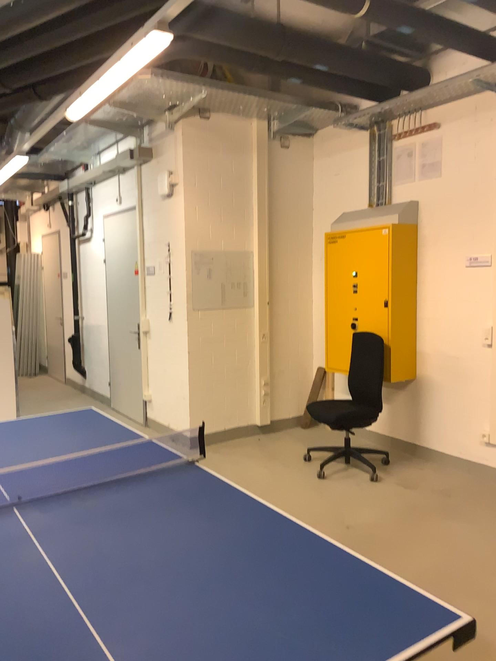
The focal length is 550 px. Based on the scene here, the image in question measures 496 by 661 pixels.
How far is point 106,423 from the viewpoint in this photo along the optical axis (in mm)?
3150

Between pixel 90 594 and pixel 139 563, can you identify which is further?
pixel 139 563

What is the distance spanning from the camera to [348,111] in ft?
15.6

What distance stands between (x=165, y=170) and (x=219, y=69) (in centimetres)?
126

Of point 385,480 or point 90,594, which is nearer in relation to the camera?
point 90,594

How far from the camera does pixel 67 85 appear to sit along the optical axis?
3.88 meters

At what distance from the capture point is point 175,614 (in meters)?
1.34

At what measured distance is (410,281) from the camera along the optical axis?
4.62 metres

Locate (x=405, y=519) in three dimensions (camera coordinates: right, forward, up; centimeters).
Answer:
(103, 357, -127)

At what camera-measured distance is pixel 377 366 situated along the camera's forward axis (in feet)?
14.6

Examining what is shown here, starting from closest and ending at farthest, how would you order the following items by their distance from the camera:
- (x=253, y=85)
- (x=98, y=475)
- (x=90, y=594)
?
1. (x=90, y=594)
2. (x=98, y=475)
3. (x=253, y=85)

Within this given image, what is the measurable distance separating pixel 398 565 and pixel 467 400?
1.72m

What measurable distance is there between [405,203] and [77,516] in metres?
3.75

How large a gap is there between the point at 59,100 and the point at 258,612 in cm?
381

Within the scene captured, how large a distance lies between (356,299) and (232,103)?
6.52 ft

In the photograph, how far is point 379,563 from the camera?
3018mm

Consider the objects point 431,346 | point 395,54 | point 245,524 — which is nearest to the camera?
point 245,524

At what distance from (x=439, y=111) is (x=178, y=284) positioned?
2.58m

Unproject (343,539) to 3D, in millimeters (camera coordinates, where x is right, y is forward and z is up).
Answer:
(578, 3297, -1296)

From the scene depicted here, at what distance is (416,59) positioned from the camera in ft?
13.2

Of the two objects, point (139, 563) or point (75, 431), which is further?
point (75, 431)

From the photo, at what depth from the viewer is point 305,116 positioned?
491cm

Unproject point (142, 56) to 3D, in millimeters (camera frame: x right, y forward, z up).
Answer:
(-559, 2939, 1422)
